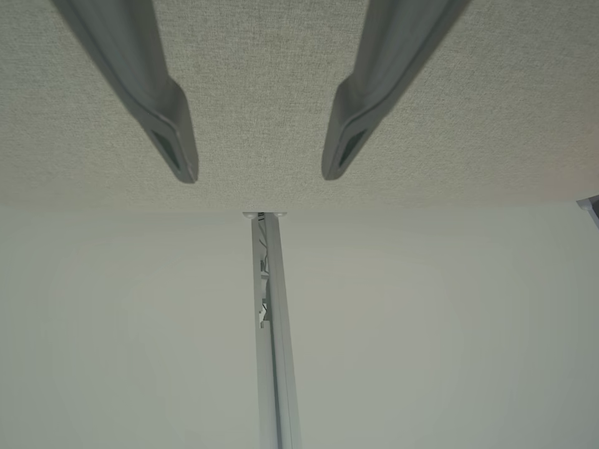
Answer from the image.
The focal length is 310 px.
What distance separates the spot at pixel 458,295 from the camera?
Around 79.7 centimetres.
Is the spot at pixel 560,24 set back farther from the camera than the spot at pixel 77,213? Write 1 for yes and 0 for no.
0
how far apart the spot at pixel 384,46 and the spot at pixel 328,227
Around 74.5 centimetres.
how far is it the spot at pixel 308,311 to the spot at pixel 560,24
Around 61.1 centimetres.
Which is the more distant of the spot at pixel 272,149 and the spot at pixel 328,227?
The spot at pixel 328,227.
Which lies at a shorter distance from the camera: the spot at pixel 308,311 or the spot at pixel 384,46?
The spot at pixel 384,46.
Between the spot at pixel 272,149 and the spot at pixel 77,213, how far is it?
Around 61.4 centimetres.
